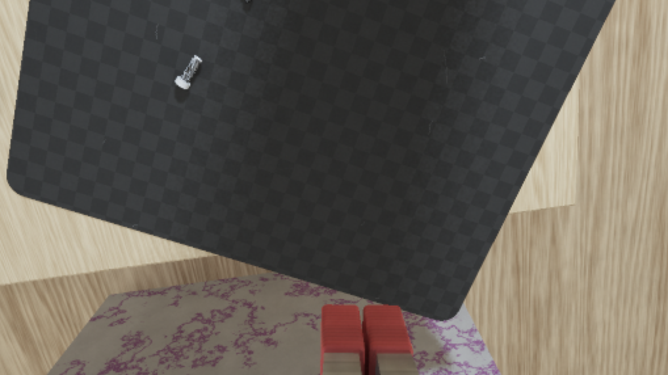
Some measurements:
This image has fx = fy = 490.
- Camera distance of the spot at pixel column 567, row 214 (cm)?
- About 102 centimetres from the camera.
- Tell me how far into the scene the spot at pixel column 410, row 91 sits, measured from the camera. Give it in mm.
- Roughly 329 millimetres from the viewpoint.
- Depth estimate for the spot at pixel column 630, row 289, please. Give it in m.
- It's roughly 1.08 metres from the lens.
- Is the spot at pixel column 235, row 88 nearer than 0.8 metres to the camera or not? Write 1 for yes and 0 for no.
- 1
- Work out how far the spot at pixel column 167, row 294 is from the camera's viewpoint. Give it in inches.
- The spot at pixel column 167, row 294 sits about 40 inches away.
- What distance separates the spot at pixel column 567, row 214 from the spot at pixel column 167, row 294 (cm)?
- Just about 85 centimetres.
